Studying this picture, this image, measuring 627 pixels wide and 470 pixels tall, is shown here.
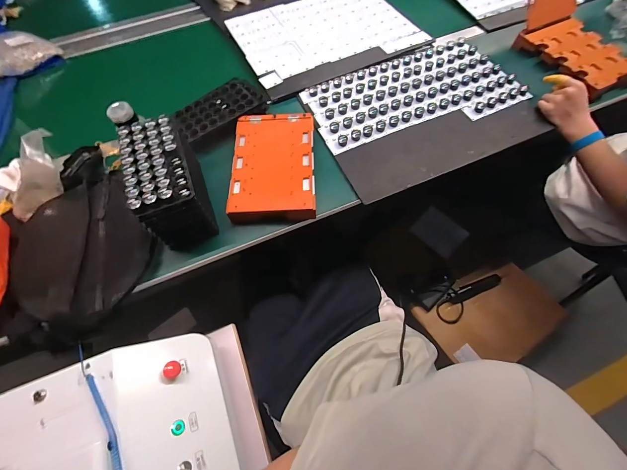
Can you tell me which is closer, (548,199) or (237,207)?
(237,207)

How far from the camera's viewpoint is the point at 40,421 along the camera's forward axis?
0.439 meters

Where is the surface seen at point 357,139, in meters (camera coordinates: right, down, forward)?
(0.098, -0.211, 0.632)

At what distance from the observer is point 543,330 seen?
0.973 m

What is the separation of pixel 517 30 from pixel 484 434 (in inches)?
37.74

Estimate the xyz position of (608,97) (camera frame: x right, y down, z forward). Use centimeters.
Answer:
(70.0, -32.7, 67.4)

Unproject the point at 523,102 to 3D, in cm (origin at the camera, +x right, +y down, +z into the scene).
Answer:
(48.2, -30.3, 65.2)

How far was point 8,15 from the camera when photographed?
0.923 metres

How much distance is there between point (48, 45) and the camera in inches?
31.96

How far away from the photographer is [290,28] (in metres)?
0.805

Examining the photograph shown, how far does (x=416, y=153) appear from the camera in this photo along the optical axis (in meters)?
0.621

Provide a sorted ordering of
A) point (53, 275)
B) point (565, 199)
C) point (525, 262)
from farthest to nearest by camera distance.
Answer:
point (525, 262)
point (565, 199)
point (53, 275)

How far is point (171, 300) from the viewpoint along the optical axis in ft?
3.920

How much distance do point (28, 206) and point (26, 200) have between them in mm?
12

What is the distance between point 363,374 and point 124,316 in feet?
3.361

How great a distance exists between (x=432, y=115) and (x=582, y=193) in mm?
454

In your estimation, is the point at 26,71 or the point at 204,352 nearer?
the point at 204,352

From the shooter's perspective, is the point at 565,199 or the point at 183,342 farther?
the point at 565,199

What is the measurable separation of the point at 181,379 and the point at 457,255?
0.952 m

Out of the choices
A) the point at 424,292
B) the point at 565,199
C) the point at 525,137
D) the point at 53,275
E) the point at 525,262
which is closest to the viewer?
the point at 53,275

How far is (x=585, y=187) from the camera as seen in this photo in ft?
2.315

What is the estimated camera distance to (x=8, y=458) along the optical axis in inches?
16.08

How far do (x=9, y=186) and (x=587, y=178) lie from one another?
48.94 inches
